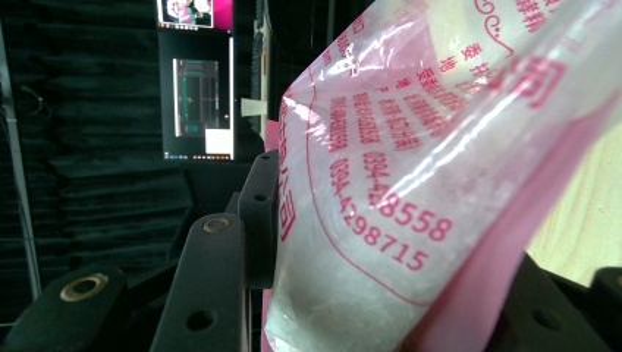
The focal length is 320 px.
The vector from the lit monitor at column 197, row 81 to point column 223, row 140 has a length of 13.9 inches.
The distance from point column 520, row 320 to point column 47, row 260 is 110.7 inches.
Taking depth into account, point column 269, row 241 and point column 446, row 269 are 1.8 inches apart.
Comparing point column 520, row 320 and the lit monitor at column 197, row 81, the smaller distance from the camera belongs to point column 520, row 320.
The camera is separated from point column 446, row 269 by 2.2 inches.
